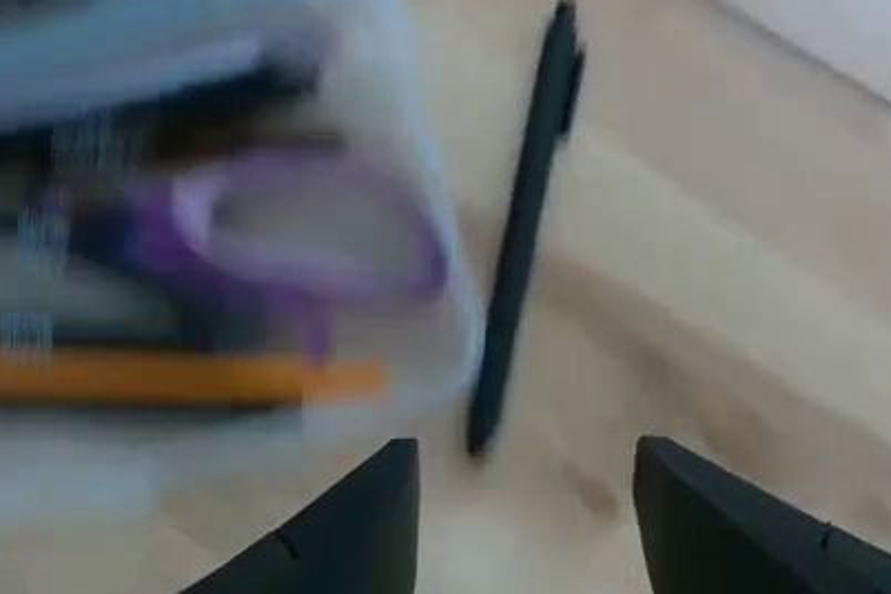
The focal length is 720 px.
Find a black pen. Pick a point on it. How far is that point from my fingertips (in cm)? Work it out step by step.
Where the fingertips would meet: pixel (548, 482), depth ≈ 10.9 cm
Black pen: pixel (559, 65), depth ≈ 22.5 cm
Forward = object depth - fingertip depth = 22.5 - 10.9 = 11.6 cm
Right of the fingertips ≈ 1.5 cm
Down from the fingertips ≈ -11.0 cm
Total distance = sqrt(forward^2 + right^2 + down^2) = sqrt(11.6^2 + 1.5^2 + (-11.0)^2) = 16.1 cm
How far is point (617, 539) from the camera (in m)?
0.221
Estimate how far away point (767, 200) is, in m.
0.222
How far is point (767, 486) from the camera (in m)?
0.219
